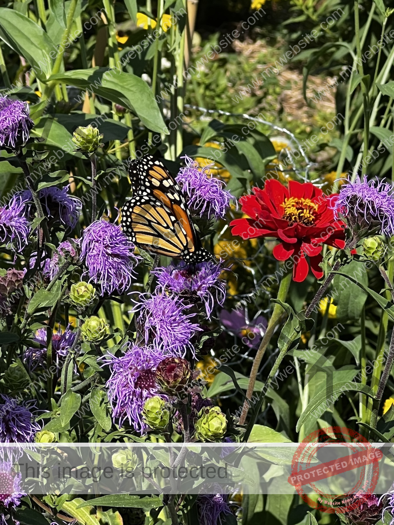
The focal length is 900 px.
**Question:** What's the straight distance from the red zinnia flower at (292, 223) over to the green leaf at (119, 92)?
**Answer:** 6.0 in.

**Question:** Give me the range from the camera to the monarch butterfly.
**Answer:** 23.6 in.

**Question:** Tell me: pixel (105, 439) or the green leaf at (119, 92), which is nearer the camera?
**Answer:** Pixel (105, 439).

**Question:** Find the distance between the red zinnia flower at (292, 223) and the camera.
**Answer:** 22.7 in.

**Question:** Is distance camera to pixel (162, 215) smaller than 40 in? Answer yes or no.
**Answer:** Yes.

